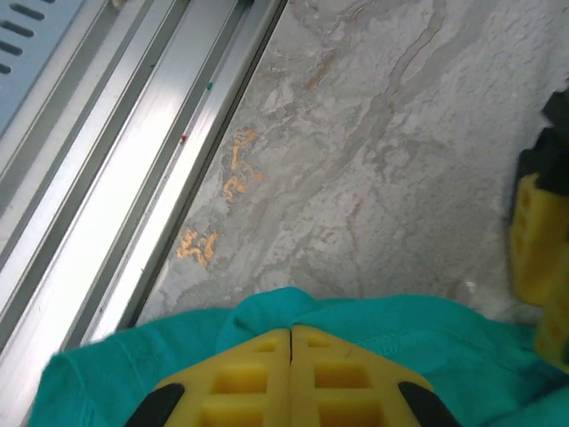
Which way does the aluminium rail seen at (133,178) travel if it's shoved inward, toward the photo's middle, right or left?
Right.
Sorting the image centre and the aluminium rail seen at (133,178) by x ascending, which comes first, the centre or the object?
The object.
